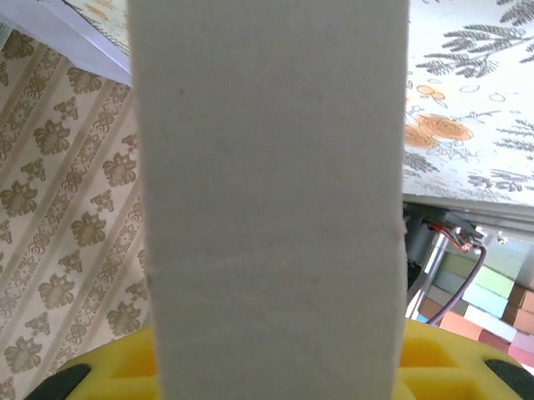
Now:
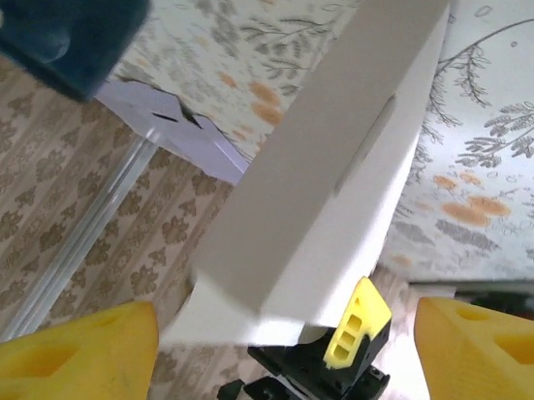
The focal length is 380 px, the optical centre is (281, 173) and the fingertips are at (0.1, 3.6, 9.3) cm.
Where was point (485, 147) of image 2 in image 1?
[478, 44]
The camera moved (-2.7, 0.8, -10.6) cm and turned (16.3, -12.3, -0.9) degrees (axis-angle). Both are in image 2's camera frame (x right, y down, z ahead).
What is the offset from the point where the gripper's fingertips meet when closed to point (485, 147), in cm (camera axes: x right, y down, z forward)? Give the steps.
Match in image 1: (478, 44)
Lens distortion: small
With the camera's turn undone = (478, 44) rotated by (-16.3, 12.3, 0.9) degrees = (582, 151)
Disparity in x = 582 - 485 = 97 px
Pixels from centre = 582 - 281 = 301 px
Depth = (focal length * move right - pixels from centre * move ahead) / disparity = (380 * (-2.7) - 301 * (-10.6)) / 97 = (-1026 - (-3190.6)) / 97 = 2164.6 / 97 = 22.3 cm
Right of the camera = (x - centre x) * depth / focal length = (485 - 281) * 22.3 / 380 = 12.0 cm
Down from the camera = (y - centre y) * depth / focal length = (147 - 173) * 22.3 / 380 = -1.5 cm
From the fingertips = (right, down, depth) - fingertips = (12.0, -1.5, 22.3) - (0.1, 3.6, 9.3) = (11.9, -5.1, 13.0) cm
Between the fingers? no
